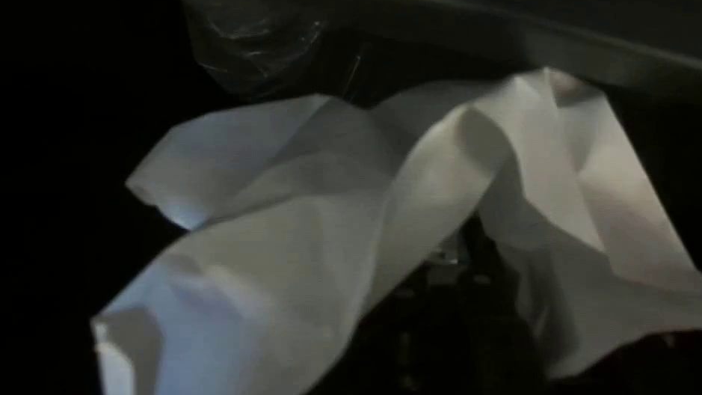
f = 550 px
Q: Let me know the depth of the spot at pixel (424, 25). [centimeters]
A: I'd say 9.8 cm.
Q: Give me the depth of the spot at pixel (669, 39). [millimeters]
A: Maybe 93 mm.
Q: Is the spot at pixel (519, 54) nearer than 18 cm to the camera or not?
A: Yes
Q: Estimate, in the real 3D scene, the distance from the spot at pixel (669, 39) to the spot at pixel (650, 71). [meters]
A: Just about 0.007 m.
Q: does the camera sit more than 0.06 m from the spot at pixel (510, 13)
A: Yes
